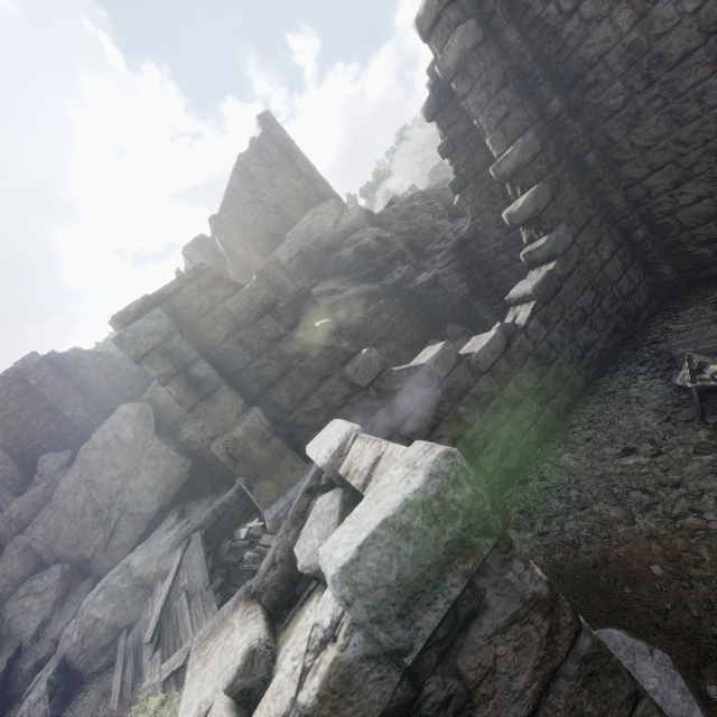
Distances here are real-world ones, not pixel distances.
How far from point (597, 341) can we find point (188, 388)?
7.92 m

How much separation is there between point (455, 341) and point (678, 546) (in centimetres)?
1191

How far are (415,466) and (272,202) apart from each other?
32490mm

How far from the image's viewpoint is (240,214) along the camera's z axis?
2853 centimetres

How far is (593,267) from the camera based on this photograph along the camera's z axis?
776 centimetres

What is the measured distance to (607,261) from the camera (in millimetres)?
7914

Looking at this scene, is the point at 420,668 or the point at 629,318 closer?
the point at 420,668

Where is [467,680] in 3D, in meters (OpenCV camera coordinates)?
(0.29, 0.87, 0.97)

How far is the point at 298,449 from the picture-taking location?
17.7 ft

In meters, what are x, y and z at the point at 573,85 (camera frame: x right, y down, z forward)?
(4.32, -5.50, 7.23)

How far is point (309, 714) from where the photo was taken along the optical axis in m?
0.83

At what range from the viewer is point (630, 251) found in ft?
26.8

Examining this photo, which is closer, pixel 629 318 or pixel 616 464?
pixel 616 464

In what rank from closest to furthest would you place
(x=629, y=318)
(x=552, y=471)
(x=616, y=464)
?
(x=616, y=464) → (x=552, y=471) → (x=629, y=318)

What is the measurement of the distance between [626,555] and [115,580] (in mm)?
15665

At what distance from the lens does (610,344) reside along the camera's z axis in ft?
25.4

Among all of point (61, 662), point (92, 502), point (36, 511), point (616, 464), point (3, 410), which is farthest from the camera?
point (3, 410)

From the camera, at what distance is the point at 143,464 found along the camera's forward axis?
18188 millimetres

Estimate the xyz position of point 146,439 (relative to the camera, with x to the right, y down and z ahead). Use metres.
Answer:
(-11.09, 4.24, 18.73)

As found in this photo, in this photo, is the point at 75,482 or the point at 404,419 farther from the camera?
the point at 75,482

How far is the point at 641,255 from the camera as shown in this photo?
822 cm

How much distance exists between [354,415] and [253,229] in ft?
88.5

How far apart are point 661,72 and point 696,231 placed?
3.14 m
